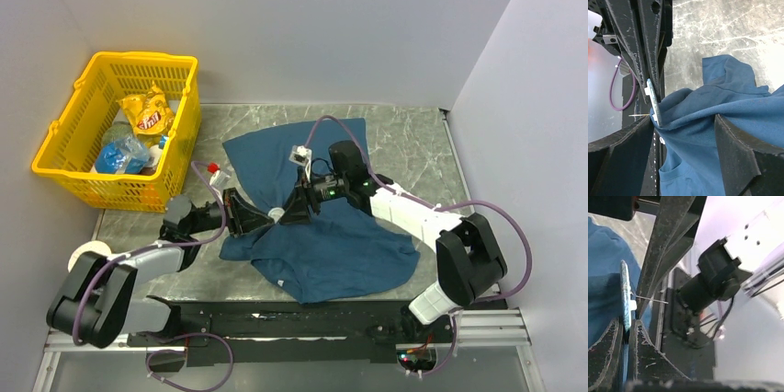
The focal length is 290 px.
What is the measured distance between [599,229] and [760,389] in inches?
20.36

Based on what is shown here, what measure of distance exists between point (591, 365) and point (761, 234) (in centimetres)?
42.7

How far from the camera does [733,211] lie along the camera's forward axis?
0.782 m

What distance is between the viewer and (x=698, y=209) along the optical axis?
184 millimetres

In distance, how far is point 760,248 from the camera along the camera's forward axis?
0.477m

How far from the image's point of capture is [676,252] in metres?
0.196

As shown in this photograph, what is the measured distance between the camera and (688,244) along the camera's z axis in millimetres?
203

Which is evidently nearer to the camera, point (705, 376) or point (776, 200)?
point (776, 200)

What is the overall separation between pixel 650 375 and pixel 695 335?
0.468m

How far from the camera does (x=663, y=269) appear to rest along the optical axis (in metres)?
0.186

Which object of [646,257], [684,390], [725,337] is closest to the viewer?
[684,390]

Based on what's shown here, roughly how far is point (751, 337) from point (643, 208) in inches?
22.86

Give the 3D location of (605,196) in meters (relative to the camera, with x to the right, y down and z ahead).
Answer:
(-0.055, -0.067, 0.191)

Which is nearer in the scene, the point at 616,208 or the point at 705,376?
the point at 616,208

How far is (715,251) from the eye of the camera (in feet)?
1.675

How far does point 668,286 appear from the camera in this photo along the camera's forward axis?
23.49 inches

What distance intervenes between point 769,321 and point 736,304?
0.518ft

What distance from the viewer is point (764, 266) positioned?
866 millimetres

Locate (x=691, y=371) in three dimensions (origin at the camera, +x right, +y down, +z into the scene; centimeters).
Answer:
(0.8, 12.7, 48.1)

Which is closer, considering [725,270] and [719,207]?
[725,270]

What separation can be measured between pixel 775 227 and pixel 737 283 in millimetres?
109

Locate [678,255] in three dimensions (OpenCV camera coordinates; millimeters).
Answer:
(-6, -26, 197)

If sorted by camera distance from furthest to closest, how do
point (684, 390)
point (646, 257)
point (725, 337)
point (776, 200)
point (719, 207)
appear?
1. point (719, 207)
2. point (725, 337)
3. point (776, 200)
4. point (646, 257)
5. point (684, 390)
